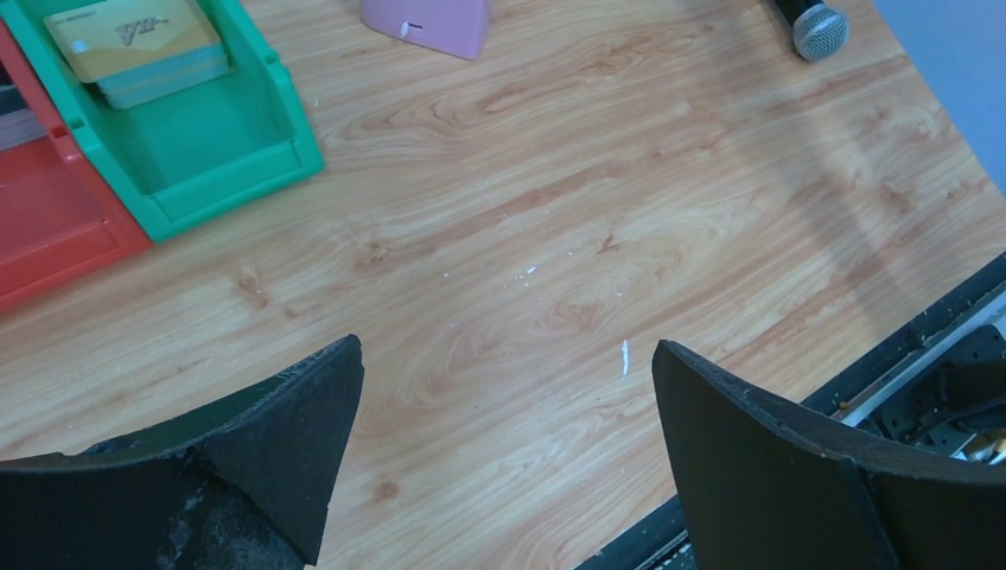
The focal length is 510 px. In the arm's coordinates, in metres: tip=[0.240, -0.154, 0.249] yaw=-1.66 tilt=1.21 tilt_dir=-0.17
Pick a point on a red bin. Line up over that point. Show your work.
Red bin: at (82, 242)
Where the gripper would land: (432, 412)
Offset right in the image ≈ -0.221 m
Offset up in the image ≈ 0.089 m
Image right, in the arm's axes = (cos(yaw), sin(yaw)) = (cos(-1.66), sin(-1.66)) = (-0.089, -0.996)
Image up, in the arm's axes = (-sin(yaw), cos(yaw)) = (0.996, -0.089)
Move = offset right × image right + offset up × image up = -0.221 × (-0.089, -0.996) + 0.089 × (0.996, -0.089) = (0.108, 0.212) m
Target = tip + move = (0.240, -0.154) + (0.108, 0.212) = (0.348, 0.058) m
Length of the move = √(0.108² + 0.212²) = 0.238 m
Lined up already (within 0.02 m)? 0.238 ≥ 0.02, so no
